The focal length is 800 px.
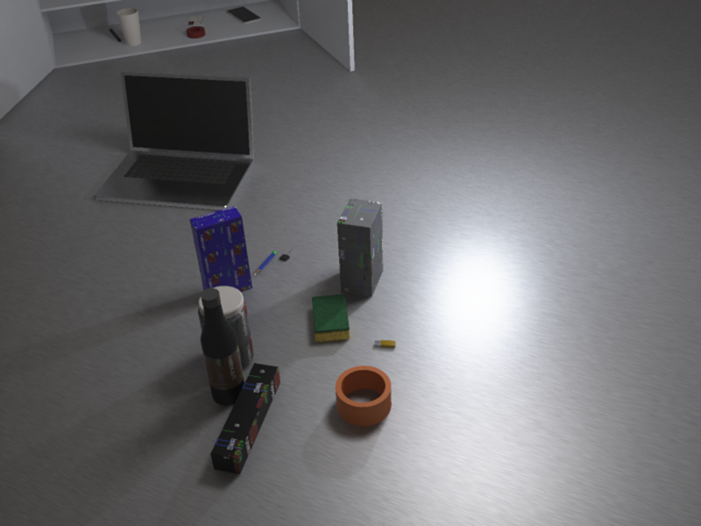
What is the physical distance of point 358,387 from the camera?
4.634 feet

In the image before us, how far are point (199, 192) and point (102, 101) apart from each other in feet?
2.148

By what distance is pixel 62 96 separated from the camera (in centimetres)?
240.1

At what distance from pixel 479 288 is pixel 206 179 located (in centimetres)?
75.8

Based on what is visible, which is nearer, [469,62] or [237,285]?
[237,285]

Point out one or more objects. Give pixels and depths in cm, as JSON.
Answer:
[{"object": "box", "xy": [245, 419], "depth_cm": 131.6}, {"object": "sponge", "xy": [330, 317], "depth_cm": 152.5}]

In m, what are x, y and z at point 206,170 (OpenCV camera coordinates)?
(-0.363, -0.233, 2.006)

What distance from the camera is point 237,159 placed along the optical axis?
6.700 ft

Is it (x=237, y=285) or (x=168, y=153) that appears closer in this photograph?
(x=237, y=285)

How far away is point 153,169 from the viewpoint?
201.8 cm

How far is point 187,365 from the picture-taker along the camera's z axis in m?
1.480

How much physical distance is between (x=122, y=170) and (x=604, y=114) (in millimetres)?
1298

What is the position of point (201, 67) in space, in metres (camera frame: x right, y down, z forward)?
(-0.473, -0.623, 2.533)

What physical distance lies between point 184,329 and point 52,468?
1.204 ft

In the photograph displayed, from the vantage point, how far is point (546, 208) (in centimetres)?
183.9

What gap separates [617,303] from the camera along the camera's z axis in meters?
1.569

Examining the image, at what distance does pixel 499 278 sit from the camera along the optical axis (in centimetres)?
164.5
